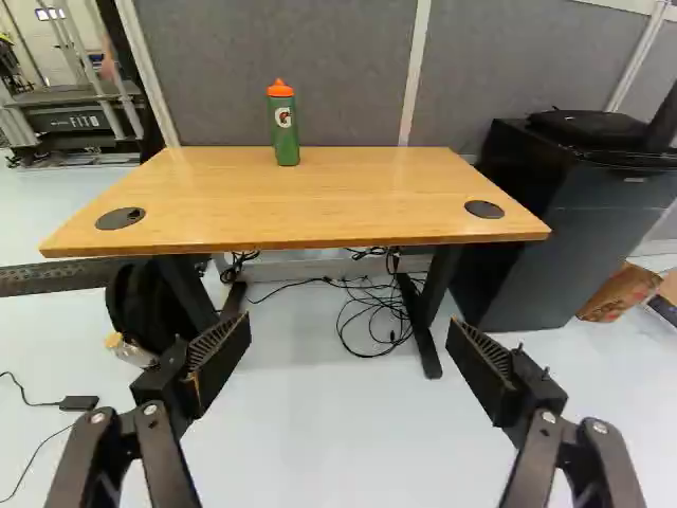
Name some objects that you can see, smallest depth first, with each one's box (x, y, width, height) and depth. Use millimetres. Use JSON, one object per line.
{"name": "black bag", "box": [528, 110, 119, 40], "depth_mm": 658}
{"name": "green water bottle", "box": [268, 78, 31, 88], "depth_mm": 680}
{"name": "black mini fridge", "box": [450, 120, 227, 212], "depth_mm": 710}
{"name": "black bag", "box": [106, 259, 92, 96], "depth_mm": 830}
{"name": "black power adapter", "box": [58, 396, 41, 16], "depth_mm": 860}
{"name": "cardboard box", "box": [577, 262, 85, 61], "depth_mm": 1010}
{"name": "black cable", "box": [246, 248, 167, 111], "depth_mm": 1252}

